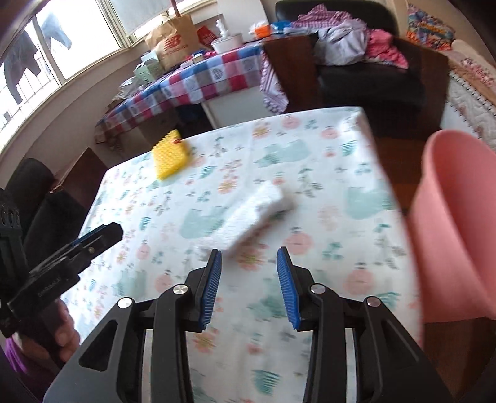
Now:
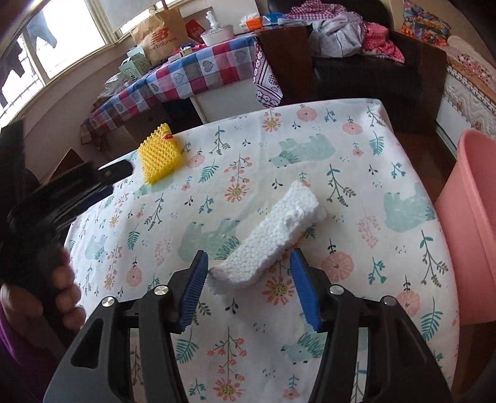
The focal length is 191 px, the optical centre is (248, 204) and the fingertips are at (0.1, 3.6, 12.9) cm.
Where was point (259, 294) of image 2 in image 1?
[235, 262]
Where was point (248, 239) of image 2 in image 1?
[229, 220]
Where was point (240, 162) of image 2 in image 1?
[233, 163]
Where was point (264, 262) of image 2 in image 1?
[238, 236]
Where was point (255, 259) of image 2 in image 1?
[232, 235]
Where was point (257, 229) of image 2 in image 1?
[236, 213]
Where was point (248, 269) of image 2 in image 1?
[226, 241]
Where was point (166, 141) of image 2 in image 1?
[175, 145]
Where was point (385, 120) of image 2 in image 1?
[361, 125]
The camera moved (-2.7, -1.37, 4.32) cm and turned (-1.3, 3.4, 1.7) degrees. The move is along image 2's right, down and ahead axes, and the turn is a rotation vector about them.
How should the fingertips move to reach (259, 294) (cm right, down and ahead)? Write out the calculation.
Same point in image 1: (235, 262)
Lens distortion: too large to triangulate
Depth ~ 12.2 cm
Right of the camera ~ 0.7 cm
Down from the camera ~ 6.2 cm
Offset = (right, down, depth) - fingertips = (0.7, 6.2, 12.2) - (0.1, 3.6, 12.9) = (0.6, 2.6, -0.7) cm
Between the fingers? no
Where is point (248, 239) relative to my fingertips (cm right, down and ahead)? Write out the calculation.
Same point in image 1: (229, 220)
Lens distortion: small
Corrected for the turn = (229, 220) rotated by (1.3, -3.4, -1.7) degrees = (218, 216)
Shift in x = 218 - 248 = -30 px
Pixels from centre = 218 - 248 = -30 px
Depth = (focal length * move right - pixels from centre * move ahead) / shift = (191 * (-2.7) - (-30) * 4.32) / (-30) = (-515.7 - (-129.6)) / (-30) = -386.1 / (-30) = 12.9 cm
Right of the camera = (x - centre x) * depth / focal length = (248 - 248) * 12.9 / 191 = 0.0 cm
Down from the camera = (y - centre y) * depth / focal length = (239 - 204) * 12.9 / 191 = 2.4 cm
Offset = (right, down, depth) - fingertips = (0.0, 2.4, 12.9) - (0.1, 3.6, 12.9) = (-0.1, -1.2, 0.0) cm
Between the fingers? maybe
